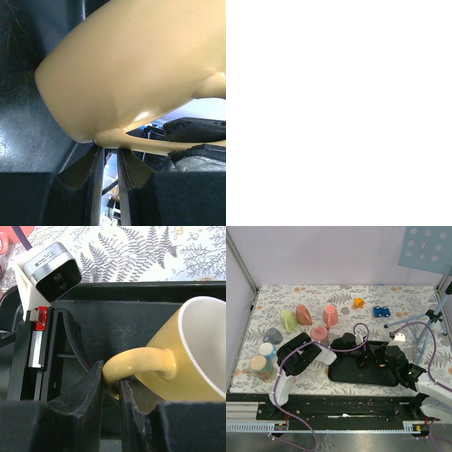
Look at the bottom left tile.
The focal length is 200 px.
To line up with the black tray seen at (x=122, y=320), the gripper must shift right.
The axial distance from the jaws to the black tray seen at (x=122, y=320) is 101 millimetres.
